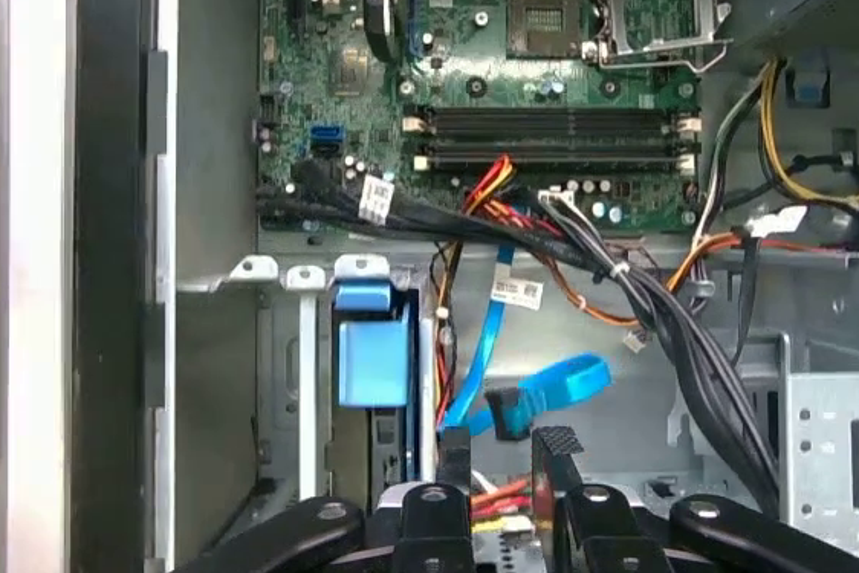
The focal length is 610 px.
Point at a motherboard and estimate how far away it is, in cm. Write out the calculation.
Location: (477, 5)
Endpoints: (262, 34), (696, 42)
Apparent span = sqrt((696 - 262)^2 + (42 - 34)^2) = 434 px
Real span ≈ 23.5 cm
Depth = focal length * real span / apparent span = 610 * 23.5 / 434 = 33.0 cm
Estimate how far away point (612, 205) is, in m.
0.34
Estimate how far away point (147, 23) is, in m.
0.18
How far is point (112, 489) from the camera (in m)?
0.17
